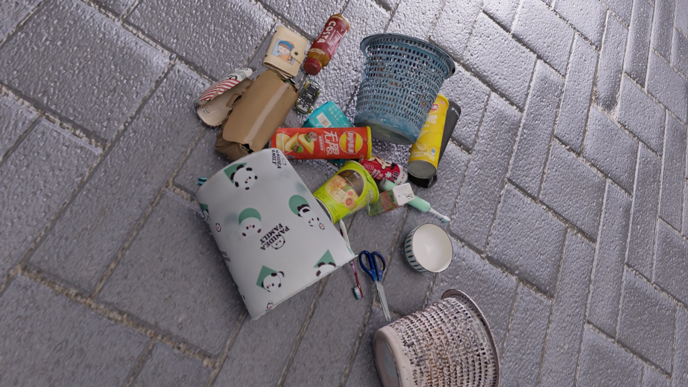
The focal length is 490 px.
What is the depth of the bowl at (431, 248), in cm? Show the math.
Opposite edges: (428, 223), (428, 273)
Physical span ≈ 11.7 cm
Span in pixels = 273 − 223 = 50 px
Distance from the camera = focal length × physical span ÷ span in pixels = 490 × 11.7 ÷ 50 = 114.7 cm
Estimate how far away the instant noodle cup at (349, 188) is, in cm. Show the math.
Opposite edges: (323, 209), (370, 175)
Physical span ≈ 12.6 cm
Span in pixels = √((370 − 323)² + (209 − 175)²) = 58 px
Distance from the camera = focal length × physical span ÷ span in pixels = 490 × 12.6 ÷ 58 = 106.4 cm
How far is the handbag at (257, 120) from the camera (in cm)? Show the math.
Opposite edges: (283, 76), (226, 157)
Physical span ≈ 19.7 cm
Span in pixels = √((283 − 226)² + (157 − 76)²) = 99 px
Distance from the camera = focal length × physical span ÷ span in pixels = 490 × 19.7 ÷ 99 = 97.5 cm
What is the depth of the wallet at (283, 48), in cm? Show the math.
Opposite edges: (295, 32), (278, 70)
Physical span ≈ 9.8 cm
Span in pixels = √((295 − 278)² + (70 − 32)²) = 42 px
Distance from the camera = focal length × physical span ÷ span in pixels = 490 × 9.8 ÷ 42 = 114.3 cm
